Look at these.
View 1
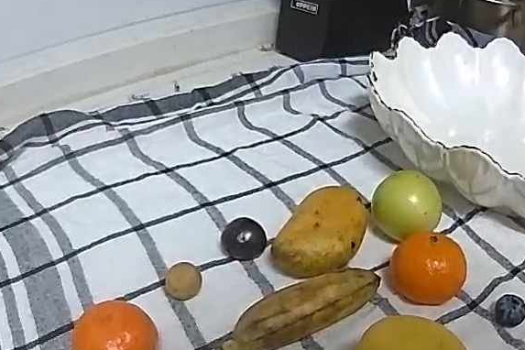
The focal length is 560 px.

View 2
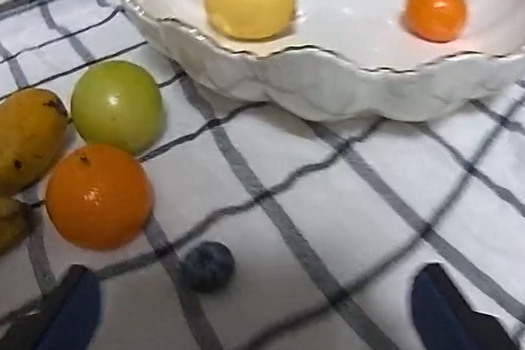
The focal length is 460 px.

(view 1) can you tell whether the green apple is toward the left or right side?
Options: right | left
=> right
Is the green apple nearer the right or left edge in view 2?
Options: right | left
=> left
